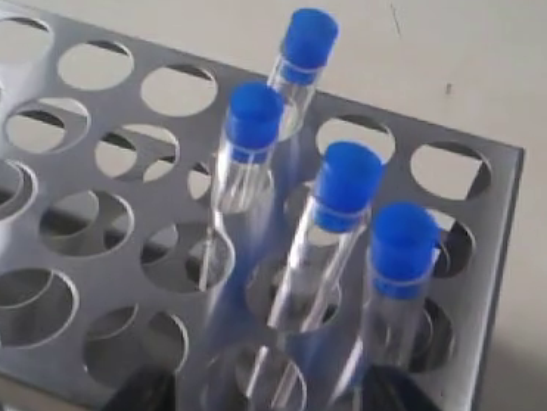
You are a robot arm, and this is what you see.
Prompt: Camera-wise, pixel 273,302 or pixel 381,265, which is closer?
Response: Pixel 273,302 and pixel 381,265 differ in depth, and the closer of them is pixel 381,265.

Prompt: So which is further, pixel 378,77 or pixel 224,397?
Response: Out of pixel 378,77 and pixel 224,397, the one further from the camera is pixel 378,77.

Prompt: I'd like the distance from the camera to pixel 214,346. (in inches)
Response: The distance between the camera and pixel 214,346 comes out to 5.9 in.

Prompt: How far are pixel 273,302 and pixel 378,77 from each other? (in inches)
Response: A string stretched from pixel 273,302 to pixel 378,77 would measure 8.5 in.

Prompt: camera to pixel 361,289 distance pls
(in inches)
Response: In camera coordinates, pixel 361,289 has a depth of 6.3 in.

Prompt: Estimate how far from the lens pixel 304,280 is. (in inches)
Response: The distance from the camera to pixel 304,280 is 6.1 in.

Prompt: How much distance lies between pixel 214,346 and pixel 361,289, point to point? (in inches)
Response: Straight-line distance, pixel 214,346 to pixel 361,289: 1.4 in.

Prompt: If you stretched a string from pixel 224,397 straight to pixel 304,280, how long would it be? (in inches)
Response: The vector from pixel 224,397 to pixel 304,280 has a length of 1.2 in.

